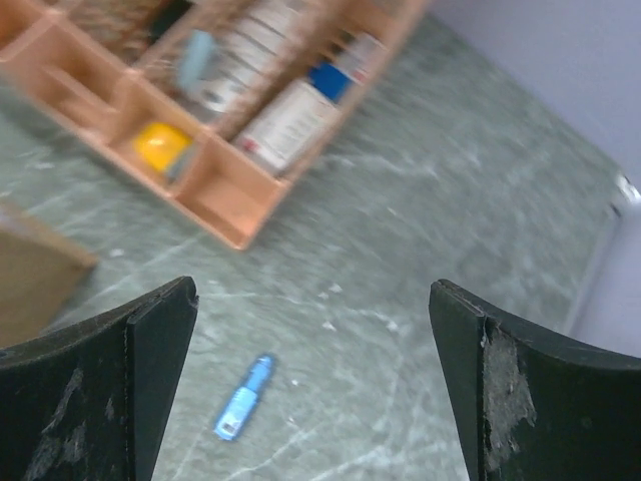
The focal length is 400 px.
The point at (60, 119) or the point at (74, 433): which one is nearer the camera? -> the point at (74, 433)
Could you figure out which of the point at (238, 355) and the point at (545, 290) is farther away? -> the point at (545, 290)
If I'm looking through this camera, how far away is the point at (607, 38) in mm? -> 437 mm
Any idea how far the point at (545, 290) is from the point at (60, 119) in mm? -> 576 mm
